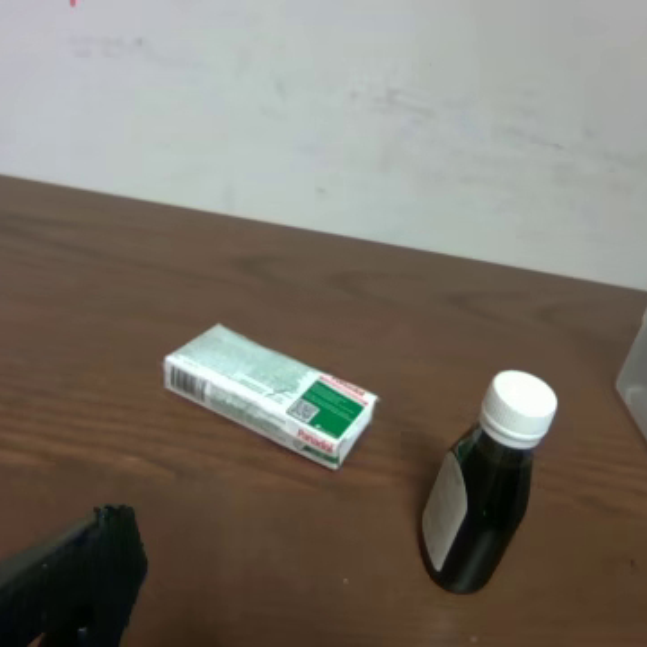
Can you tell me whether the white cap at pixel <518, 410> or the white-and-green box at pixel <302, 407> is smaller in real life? the white cap
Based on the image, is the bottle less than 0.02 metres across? nope
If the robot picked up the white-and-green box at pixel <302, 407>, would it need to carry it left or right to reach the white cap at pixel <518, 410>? right
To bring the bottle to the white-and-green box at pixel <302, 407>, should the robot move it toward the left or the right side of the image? left
